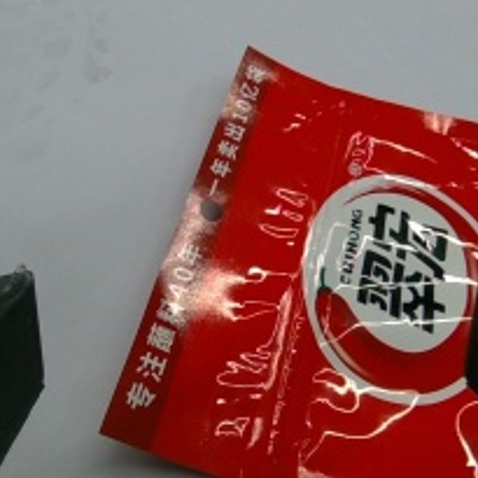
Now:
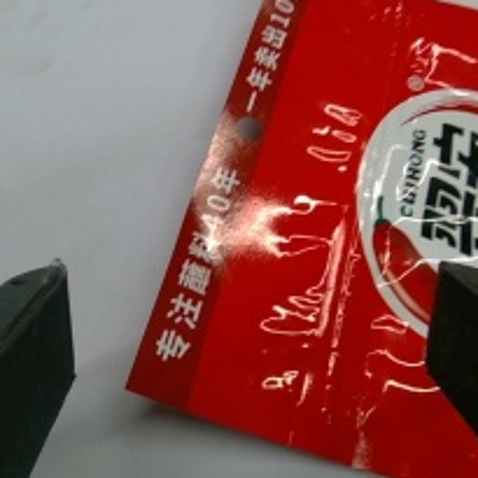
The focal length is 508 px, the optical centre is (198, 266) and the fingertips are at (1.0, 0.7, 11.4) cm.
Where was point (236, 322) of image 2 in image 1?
[195, 376]
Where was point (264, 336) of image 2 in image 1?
[219, 388]
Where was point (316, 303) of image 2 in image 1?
[265, 359]
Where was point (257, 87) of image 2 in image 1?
[219, 174]
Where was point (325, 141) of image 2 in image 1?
[276, 219]
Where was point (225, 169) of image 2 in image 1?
[189, 244]
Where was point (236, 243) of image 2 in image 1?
[197, 308]
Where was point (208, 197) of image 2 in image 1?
[174, 269]
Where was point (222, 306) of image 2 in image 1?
[184, 362]
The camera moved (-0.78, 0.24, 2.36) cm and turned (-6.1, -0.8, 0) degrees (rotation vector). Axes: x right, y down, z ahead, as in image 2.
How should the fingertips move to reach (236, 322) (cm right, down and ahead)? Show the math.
Match in image 1: (195, 376)
Lens distortion: small
With the camera's turn undone = (195, 376) rotated by (6.1, 0.8, 0) degrees = (202, 320)
Parallax in x = 202 - 236 = -34 px
Pixels from centre = 202 - 198 = 4 px
Depth = (focal length × move right - pixels from centre × move ahead) / parallax = (508 × (-0.78) - 4 × 2.36) / (-34) = (-396.24 - 9.44) / (-34) = -405.68 / (-34) = 11.9 cm
Right of the camera = (x - centre x) × depth / focal length = (236 - 198) × 11.9 / 508 = 0.9 cm
Down from the camera = (y - centre y) × depth / focal length = (322 - 266) × 11.9 / 508 = 1.3 cm
From the fingertips = (right, down, depth) - fingertips = (0.9, 1.3, 11.9) - (1.0, 0.7, 11.4) = (-0.1, 0.6, 0.5) cm
Between the fingers? yes
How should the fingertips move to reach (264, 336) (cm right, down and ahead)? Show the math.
Match in image 1: (219, 388)
Lens distortion: small
With the camera's turn undone = (219, 388) rotated by (6.1, 0.8, 0) degrees = (226, 332)
Parallax in x = 226 - 264 = -38 px
Pixels from centre = 226 - 198 = 28 px
Depth = (focal length × move right - pixels from centre × move ahead) / parallax = (508 × (-0.78) - 28 × 2.36) / (-38) = (-396.24 - 66.08) / (-38) = -462.32 / (-38) = 12.2 cm
Right of the camera = (x - centre x) × depth / focal length = (264 - 198) × 12.2 / 508 = 1.6 cm
Down from the camera = (y - centre y) × depth / focal length = (336 - 266) × 12.2 / 508 = 1.7 cm
From the fingertips = (right, down, depth) - fingertips = (1.6, 1.7, 12.2) - (1.0, 0.7, 11.4) = (0.6, 1.0, 0.8) cm
Between the fingers? maybe
